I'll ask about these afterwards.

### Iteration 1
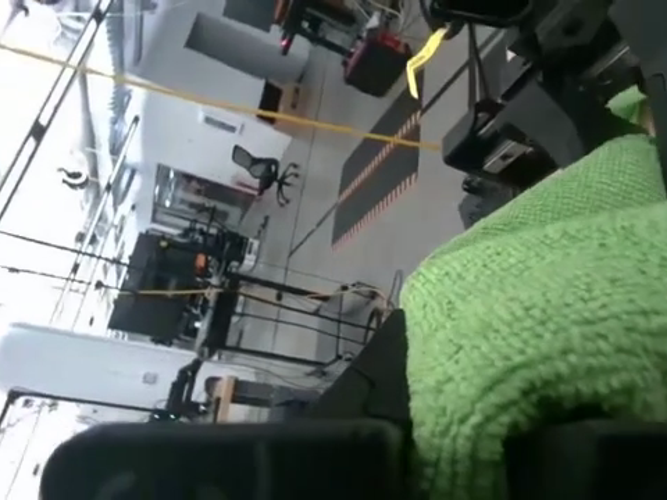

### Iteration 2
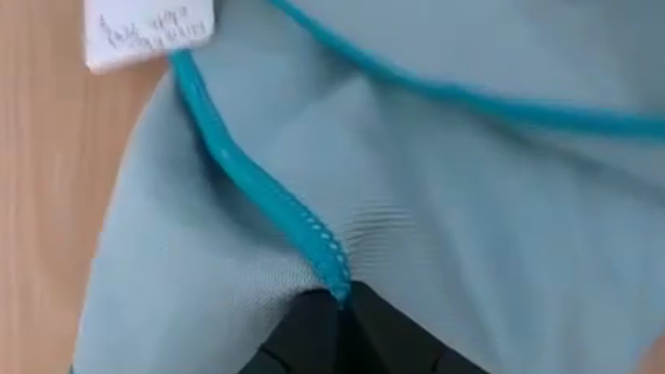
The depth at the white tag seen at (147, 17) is 0.17 m.
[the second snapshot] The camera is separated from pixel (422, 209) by 0.14 m.
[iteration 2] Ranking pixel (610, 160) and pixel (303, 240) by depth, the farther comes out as pixel (610, 160).
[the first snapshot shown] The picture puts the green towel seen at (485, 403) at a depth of 0.05 m.
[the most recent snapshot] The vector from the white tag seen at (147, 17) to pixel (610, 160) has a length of 0.15 m.
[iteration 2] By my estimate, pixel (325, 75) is 0.16 m from the camera.
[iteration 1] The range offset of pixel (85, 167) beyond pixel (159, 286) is 2.14 m.
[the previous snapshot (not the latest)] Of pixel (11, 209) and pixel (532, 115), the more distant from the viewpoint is pixel (11, 209).
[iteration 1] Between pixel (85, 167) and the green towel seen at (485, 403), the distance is 5.54 m.
